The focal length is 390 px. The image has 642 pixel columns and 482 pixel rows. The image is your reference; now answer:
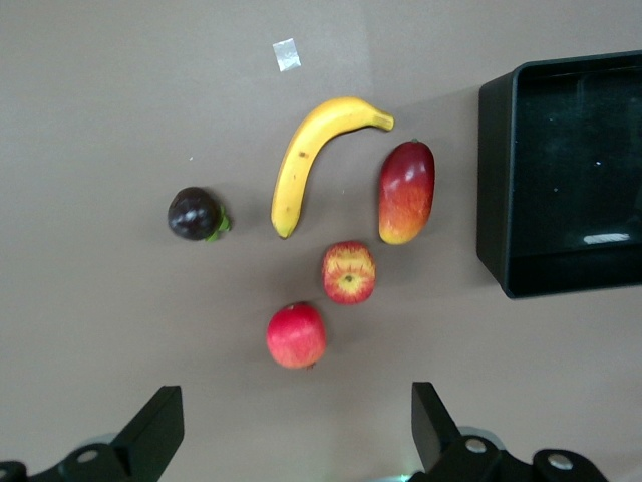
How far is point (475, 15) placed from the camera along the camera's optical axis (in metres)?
0.43

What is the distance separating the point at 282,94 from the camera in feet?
1.46

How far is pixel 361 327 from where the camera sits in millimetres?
541

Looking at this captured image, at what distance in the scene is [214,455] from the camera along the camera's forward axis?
0.60m

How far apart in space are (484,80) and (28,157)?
543 millimetres

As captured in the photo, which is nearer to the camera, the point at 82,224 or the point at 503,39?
the point at 503,39

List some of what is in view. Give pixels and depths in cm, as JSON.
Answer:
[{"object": "box", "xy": [493, 192], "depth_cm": 43.9}, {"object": "apple", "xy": [348, 273], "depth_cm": 45.1}, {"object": "banana", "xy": [313, 151], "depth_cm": 43.3}]

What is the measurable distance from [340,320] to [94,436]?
1.366 feet

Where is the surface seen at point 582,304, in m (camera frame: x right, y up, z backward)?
(0.363, -0.083, -0.542)

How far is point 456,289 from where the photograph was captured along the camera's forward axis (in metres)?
0.53

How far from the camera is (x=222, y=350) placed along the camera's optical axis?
54.4 cm

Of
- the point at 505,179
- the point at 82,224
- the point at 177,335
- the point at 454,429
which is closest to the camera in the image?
the point at 454,429

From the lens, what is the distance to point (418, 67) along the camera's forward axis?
0.44 metres

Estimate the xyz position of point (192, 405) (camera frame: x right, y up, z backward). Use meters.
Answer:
(-0.195, -0.236, -0.571)

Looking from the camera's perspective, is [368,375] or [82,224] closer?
[82,224]

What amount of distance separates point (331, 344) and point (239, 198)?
0.783 ft

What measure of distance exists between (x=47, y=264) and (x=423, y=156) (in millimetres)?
488

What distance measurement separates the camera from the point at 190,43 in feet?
1.40
